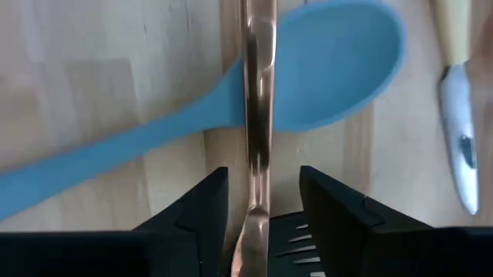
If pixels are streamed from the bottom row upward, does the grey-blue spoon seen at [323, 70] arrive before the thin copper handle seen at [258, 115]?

no

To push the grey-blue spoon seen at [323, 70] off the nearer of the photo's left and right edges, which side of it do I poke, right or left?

left

